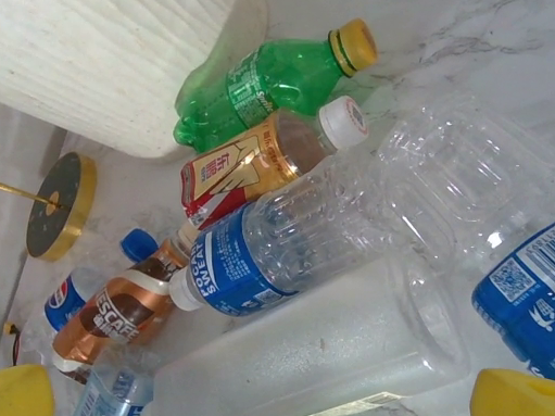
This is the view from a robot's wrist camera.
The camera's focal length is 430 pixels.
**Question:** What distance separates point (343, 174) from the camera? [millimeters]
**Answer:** Seen from the camera, point (343, 174) lies at a depth of 212 mm.

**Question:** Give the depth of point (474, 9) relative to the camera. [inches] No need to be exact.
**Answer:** In this image, the depth of point (474, 9) is roughly 11 in.

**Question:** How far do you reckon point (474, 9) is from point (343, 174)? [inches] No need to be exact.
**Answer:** The distance separating point (474, 9) and point (343, 174) is roughly 6 in.

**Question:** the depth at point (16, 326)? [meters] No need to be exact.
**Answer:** From the lens, point (16, 326) is about 0.56 m away.

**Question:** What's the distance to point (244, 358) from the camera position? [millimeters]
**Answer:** From the viewpoint of this photo, point (244, 358) is 216 mm away.

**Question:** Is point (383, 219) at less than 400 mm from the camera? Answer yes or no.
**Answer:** yes

